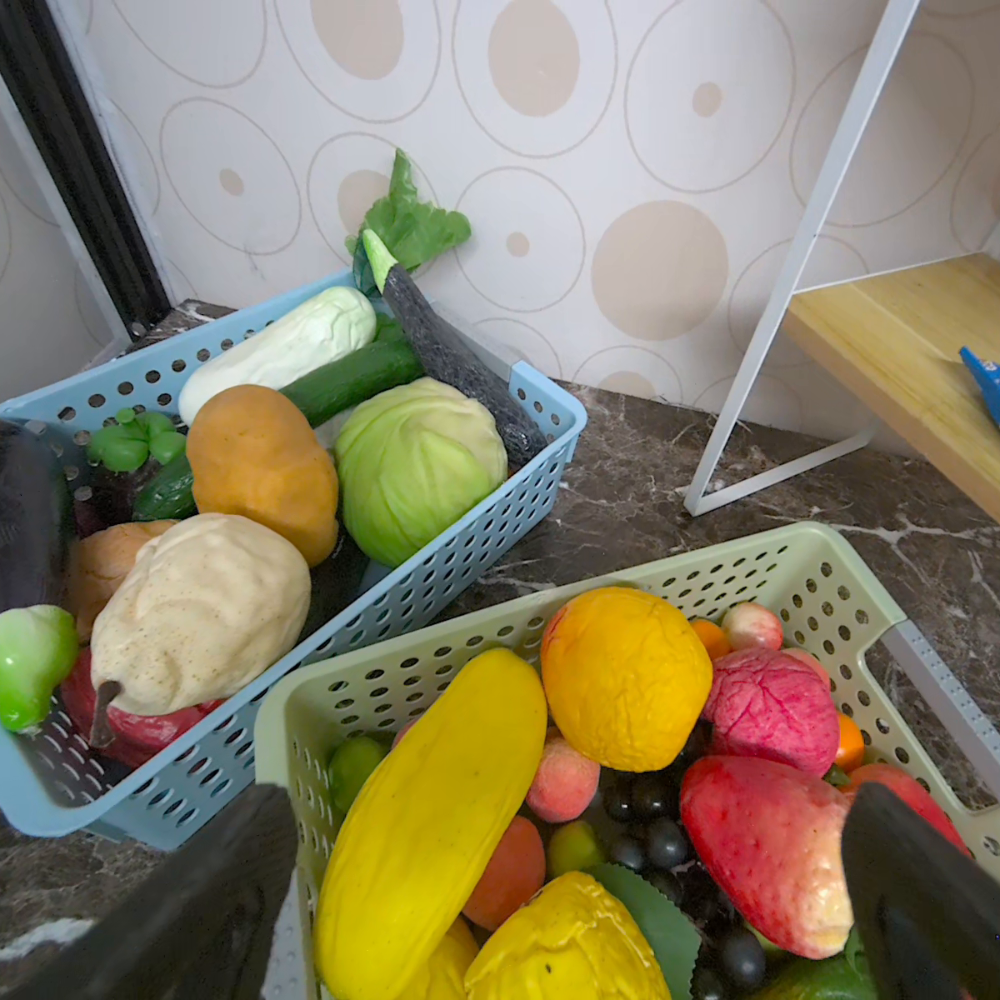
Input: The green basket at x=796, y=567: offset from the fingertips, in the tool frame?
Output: 139 mm right, 91 mm down, 212 mm forward.
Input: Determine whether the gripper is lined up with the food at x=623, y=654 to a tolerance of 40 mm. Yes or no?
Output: No.
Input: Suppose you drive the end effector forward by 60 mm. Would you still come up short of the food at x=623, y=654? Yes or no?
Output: Yes.
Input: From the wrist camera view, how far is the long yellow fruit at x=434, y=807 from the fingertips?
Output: About 121 mm.
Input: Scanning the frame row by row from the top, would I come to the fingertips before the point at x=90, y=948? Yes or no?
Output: Yes.
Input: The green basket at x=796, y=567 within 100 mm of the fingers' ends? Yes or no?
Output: No.
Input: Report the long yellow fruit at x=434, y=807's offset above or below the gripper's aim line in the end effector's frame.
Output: 89 mm down.
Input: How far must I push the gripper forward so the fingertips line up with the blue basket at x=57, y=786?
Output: About 73 mm.
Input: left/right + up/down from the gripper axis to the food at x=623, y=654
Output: 26 mm right, 62 mm down.
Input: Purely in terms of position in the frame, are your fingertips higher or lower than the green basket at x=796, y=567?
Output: Lower.
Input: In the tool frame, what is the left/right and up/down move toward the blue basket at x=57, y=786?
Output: 175 mm left, 83 mm down.
